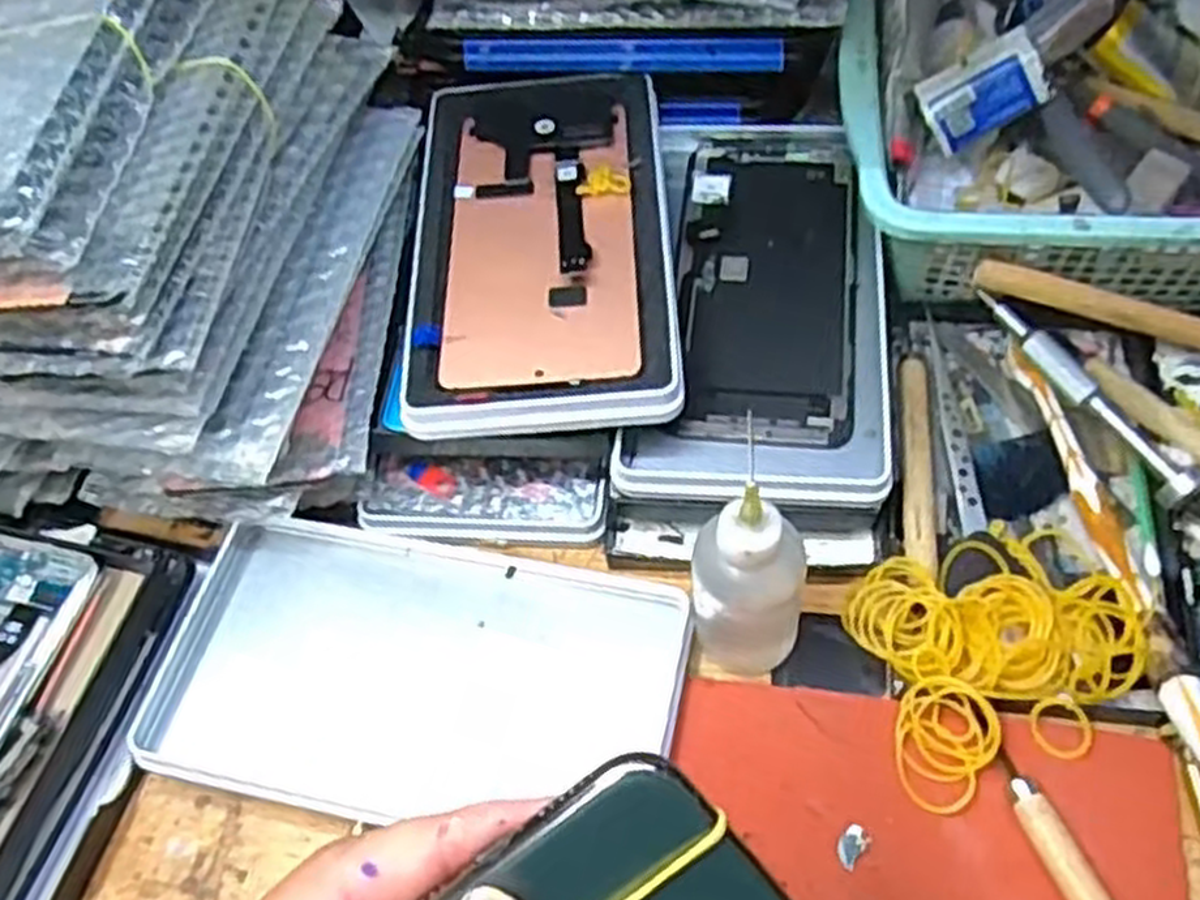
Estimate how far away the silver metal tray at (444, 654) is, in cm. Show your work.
Edges: (174, 643), (675, 732)
Physical size: about 18.6 cm
Size in the image = sqrt((675 - 174)^2 + (732 - 643)^2) = 509 px
Focal length: about 1010 px
Distance from the camera = focal length * physical size / size in the image = 1010 * 18.6 / 509 = 36.9 cm
